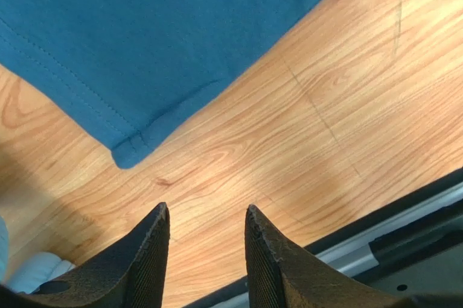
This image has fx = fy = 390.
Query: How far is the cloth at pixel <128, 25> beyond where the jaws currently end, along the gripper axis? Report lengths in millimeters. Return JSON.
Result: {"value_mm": 70}
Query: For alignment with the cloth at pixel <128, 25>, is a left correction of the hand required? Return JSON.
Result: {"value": true}
